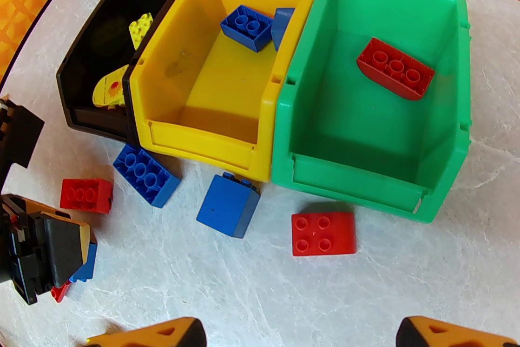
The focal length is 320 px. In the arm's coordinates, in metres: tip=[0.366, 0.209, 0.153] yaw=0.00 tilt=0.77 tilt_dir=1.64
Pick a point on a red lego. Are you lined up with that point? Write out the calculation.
Red lego: at (398, 72)
Spot straight below the gripper: (310, 287)
Offset right in the image: about 0.079 m
Offset up in the image: about 0.167 m
Image right, in the arm's axes = (cos(yaw), sin(yaw)) = (cos(0.00), sin(0.00)) = (1.000, 0.000)
Image up, in the arm's axes = (-sin(yaw), cos(yaw)) = (0.000, 1.000)
Move = offset right * image right + offset up * image up = 0.079 * (1.000, 0.000) + 0.167 * (0.000, 1.000) = (0.079, 0.167) m
New position = tip + move = (0.366, 0.209) + (0.079, 0.167) = (0.445, 0.376) m
Length of the move = sqrt(0.079^2 + 0.167^2) = 0.185 m
Lined up (within 0.02 m)? 0.185 >= 0.02, so no
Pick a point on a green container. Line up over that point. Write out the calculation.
Green container: at (349, 140)
Spot straight below the gripper: (310, 287)
Offset right in the image: about 0.034 m
Offset up in the image: about 0.117 m
Image right, in the arm's axes = (cos(yaw), sin(yaw)) = (cos(0.00), sin(0.00)) = (1.000, 0.000)
Image up, in the arm's axes = (-sin(yaw), cos(yaw)) = (0.000, 1.000)
Move = offset right * image right + offset up * image up = 0.034 * (1.000, 0.000) + 0.117 * (0.000, 1.000) = (0.034, 0.117) m
New position = tip + move = (0.366, 0.209) + (0.034, 0.117) = (0.400, 0.326) m
Length of the move = sqrt(0.034^2 + 0.117^2) = 0.122 m
Lined up already (within 0.02 m)? 0.122 >= 0.02, so no
